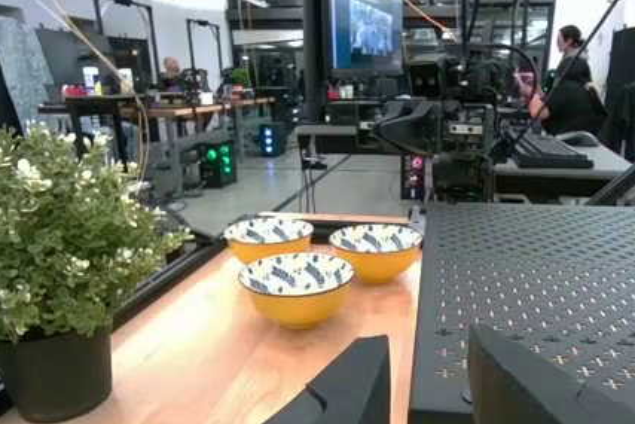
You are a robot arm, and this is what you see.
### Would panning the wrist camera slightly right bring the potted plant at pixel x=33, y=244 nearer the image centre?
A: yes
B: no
B

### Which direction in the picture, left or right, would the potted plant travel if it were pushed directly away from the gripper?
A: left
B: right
A

